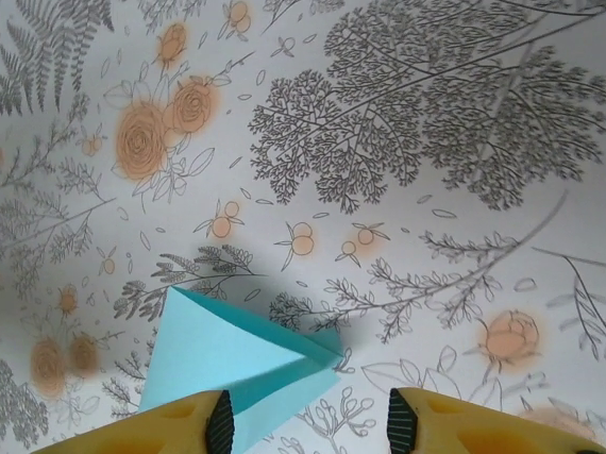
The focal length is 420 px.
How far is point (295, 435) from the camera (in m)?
0.195
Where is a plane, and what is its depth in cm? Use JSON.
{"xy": [238, 362], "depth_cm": 17.6}
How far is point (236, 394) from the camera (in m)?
0.174
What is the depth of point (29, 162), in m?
0.291
